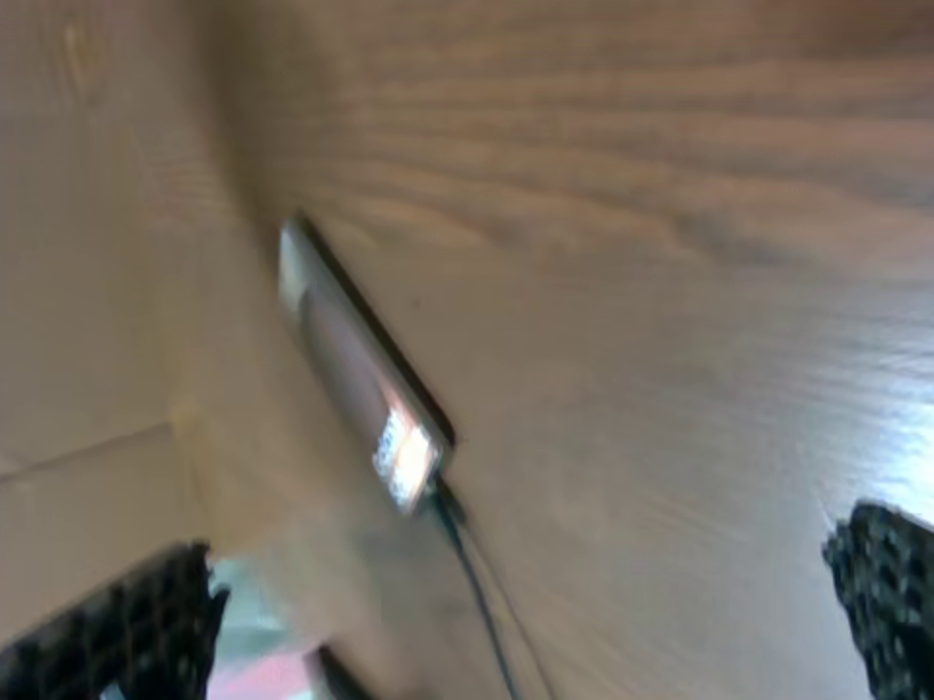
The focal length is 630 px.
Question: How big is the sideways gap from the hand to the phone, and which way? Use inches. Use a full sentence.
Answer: Centering the tool tip on the phone calls for a sideways translation of 2.4 inches left.

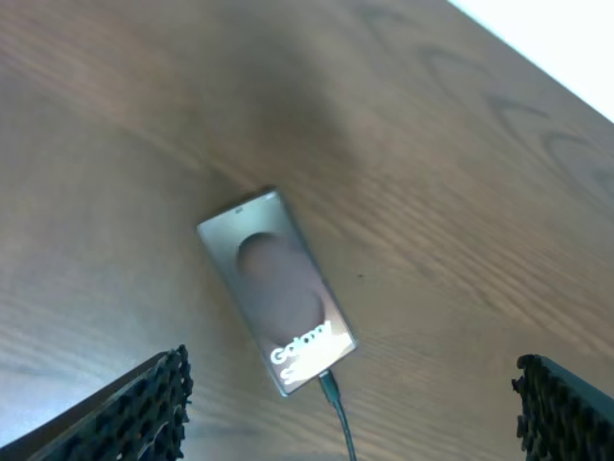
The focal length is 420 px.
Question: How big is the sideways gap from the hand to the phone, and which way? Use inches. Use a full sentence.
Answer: Centering the tool tip on the phone calls for a sideways translation of 2.4 inches left.

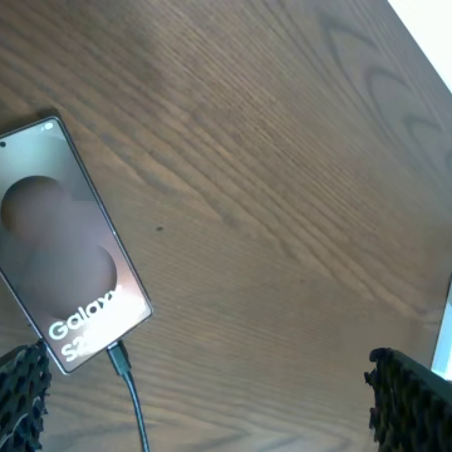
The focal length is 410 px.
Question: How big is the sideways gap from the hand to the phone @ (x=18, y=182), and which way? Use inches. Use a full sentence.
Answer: Centering the tool tip on the phone calls for a sideways translation of 5.0 inches left.

